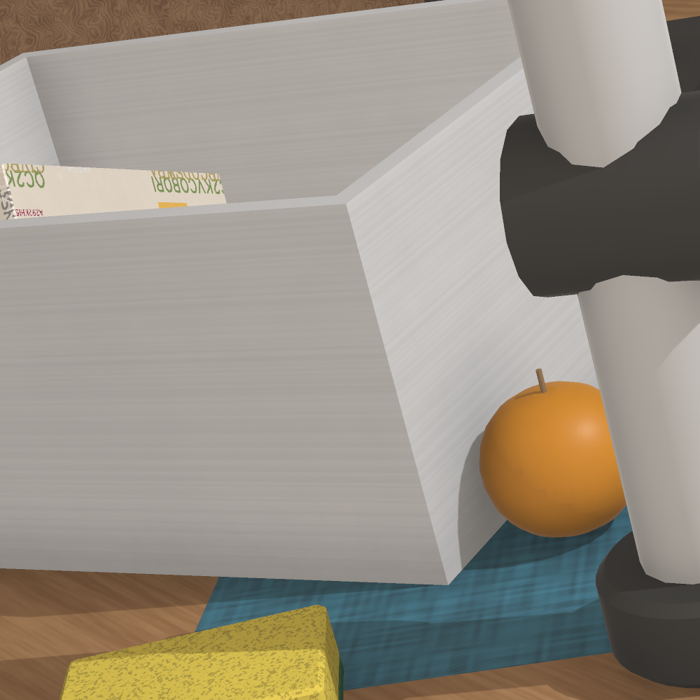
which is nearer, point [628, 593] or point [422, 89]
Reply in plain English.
It's point [628, 593].

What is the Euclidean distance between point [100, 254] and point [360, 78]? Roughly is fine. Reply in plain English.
Estimated: 293 mm.

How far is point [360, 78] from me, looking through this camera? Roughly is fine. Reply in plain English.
Approximately 1207 mm.

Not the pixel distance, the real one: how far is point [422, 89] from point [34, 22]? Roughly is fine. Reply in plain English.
Estimated: 610 mm.

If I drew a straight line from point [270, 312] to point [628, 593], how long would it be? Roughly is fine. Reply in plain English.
Somewhere around 198 mm.

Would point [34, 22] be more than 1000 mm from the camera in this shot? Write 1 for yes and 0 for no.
1

